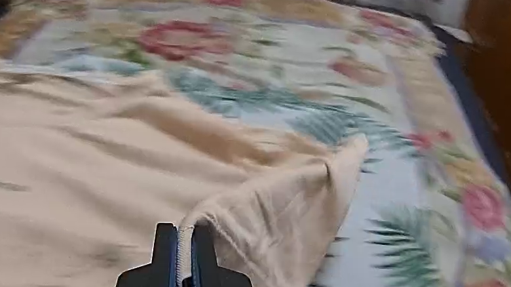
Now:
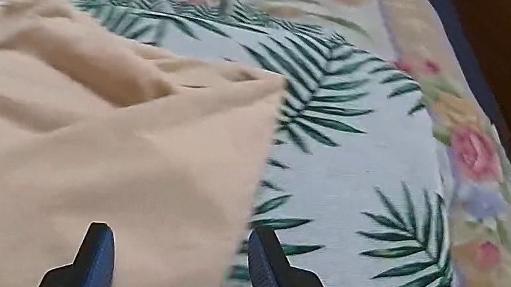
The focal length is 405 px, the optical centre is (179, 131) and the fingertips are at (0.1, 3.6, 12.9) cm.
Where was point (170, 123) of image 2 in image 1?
[256, 171]
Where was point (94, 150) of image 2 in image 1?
[202, 187]
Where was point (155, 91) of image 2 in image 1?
[242, 149]
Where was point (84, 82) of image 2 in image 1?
[188, 142]
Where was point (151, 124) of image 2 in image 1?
[241, 171]
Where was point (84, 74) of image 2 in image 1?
[189, 136]
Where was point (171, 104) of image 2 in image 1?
[255, 159]
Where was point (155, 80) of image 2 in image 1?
[243, 142]
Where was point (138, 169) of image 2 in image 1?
[233, 202]
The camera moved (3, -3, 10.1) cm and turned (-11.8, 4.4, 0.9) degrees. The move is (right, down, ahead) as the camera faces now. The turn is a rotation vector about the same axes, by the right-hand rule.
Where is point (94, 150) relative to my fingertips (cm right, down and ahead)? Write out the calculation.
Match in image 1: (202, 187)
Lens distortion: small
With the camera's turn undone = (202, 187) rotated by (11.8, -4.4, -0.9) degrees = (171, 103)
Parallax in x = 171 - 94 = 77 px
Pixels from centre = 171 - 179 = -8 px
Depth = (focal length × move right - pixels from centre × move ahead) / parallax = (405 × 3 - (-8) × 10.1) / 77 = (1215 - (-80.8)) / 77 = 1295.8 / 77 = 16.8 cm
Right of the camera = (x - centre x) × depth / focal length = (94 - 179) × 16.8 / 405 = -3.5 cm
Down from the camera = (y - centre y) × depth / focal length = (150 - 131) × 16.8 / 405 = 0.8 cm
From the fingertips = (right, down, depth) - fingertips = (-3.5, 0.8, 16.8) - (0.1, 3.6, 12.9) = (-3.6, -2.8, 3.9) cm
Would the fingertips close on that exact spot? no
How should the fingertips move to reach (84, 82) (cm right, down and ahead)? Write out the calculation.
Match in image 1: (188, 142)
Lens distortion: small
With the camera's turn undone = (188, 142) rotated by (11.8, -4.4, -0.9) degrees = (156, 58)
Parallax in x = 156 - 84 = 72 px
Pixels from centre = 156 - 179 = -23 px
Depth = (focal length × move right - pixels from centre × move ahead) / parallax = (405 × 3 - (-23) × 10.1) / 72 = (1215 - (-232.3)) / 72 = 1447.3 / 72 = 20.1 cm
Right of the camera = (x - centre x) × depth / focal length = (84 - 179) × 20.1 / 405 = -4.7 cm
Down from the camera = (y - centre y) × depth / focal length = (82 - 131) × 20.1 / 405 = -2.4 cm
From the fingertips = (right, down, depth) - fingertips = (-4.7, -2.4, 20.1) - (0.1, 3.6, 12.9) = (-4.8, -6.0, 7.2) cm
Would the fingertips close on that exact spot? no
